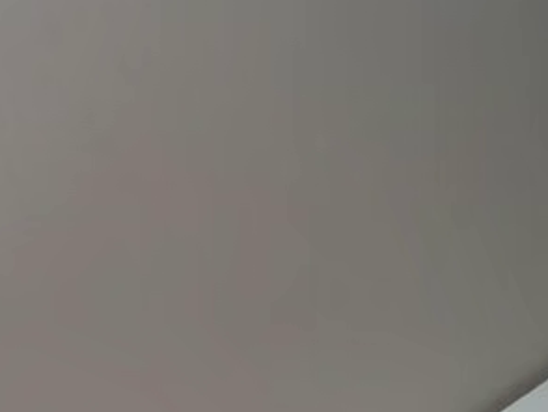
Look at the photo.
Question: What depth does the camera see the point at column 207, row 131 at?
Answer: 329 mm

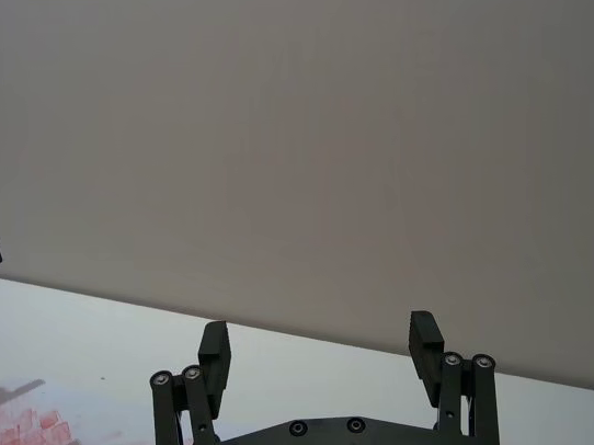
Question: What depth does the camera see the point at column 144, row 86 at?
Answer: 388 mm

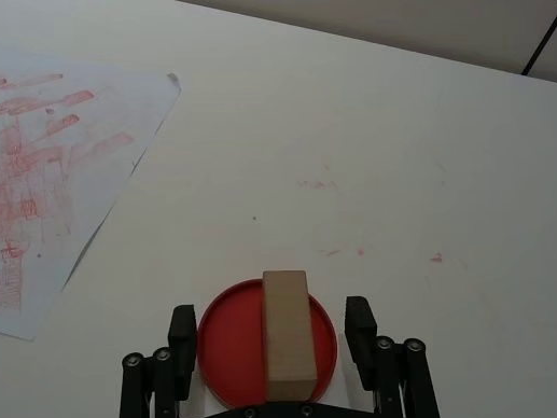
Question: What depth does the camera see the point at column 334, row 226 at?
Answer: 256 mm

